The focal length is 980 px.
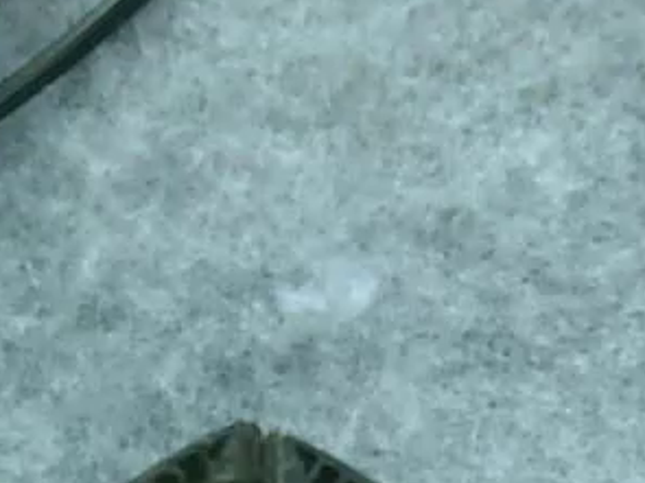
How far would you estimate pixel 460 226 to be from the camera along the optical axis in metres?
0.14

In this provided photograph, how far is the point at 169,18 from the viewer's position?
14.6 cm

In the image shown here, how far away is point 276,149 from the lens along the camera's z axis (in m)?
0.14

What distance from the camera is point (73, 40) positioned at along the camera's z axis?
14.3cm

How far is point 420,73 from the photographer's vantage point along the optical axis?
145 millimetres

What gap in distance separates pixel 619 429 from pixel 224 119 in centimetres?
7.2

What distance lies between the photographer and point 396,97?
145 millimetres

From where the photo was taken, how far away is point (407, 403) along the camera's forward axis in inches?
5.41

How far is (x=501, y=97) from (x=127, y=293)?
2.40 inches

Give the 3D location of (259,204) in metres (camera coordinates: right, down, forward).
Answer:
(-0.009, -0.005, 0.142)

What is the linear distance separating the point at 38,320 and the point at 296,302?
0.04 meters

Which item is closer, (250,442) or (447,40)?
(250,442)

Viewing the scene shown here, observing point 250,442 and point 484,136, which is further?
point 484,136

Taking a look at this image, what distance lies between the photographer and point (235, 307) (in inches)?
5.48

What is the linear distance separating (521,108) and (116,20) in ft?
0.20

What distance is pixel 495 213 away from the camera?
0.14 meters

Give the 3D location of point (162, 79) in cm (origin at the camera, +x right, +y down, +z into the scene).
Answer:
(-2.3, -2.4, 14.5)

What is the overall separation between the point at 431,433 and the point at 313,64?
56 mm

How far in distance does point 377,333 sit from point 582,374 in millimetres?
30

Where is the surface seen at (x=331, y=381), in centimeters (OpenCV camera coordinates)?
(0.1, 2.0, 13.8)
